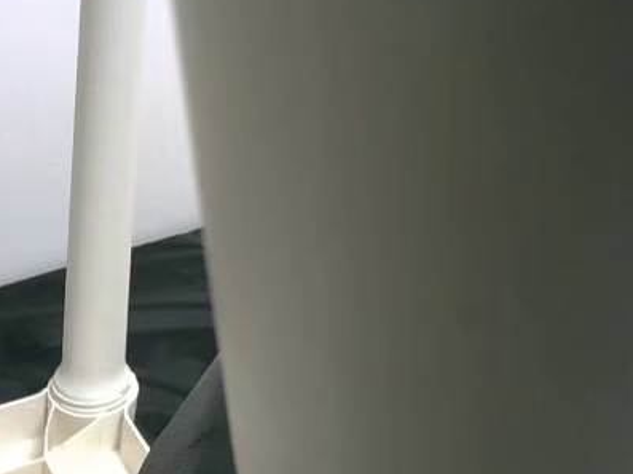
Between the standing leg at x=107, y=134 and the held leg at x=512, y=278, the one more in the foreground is the held leg.
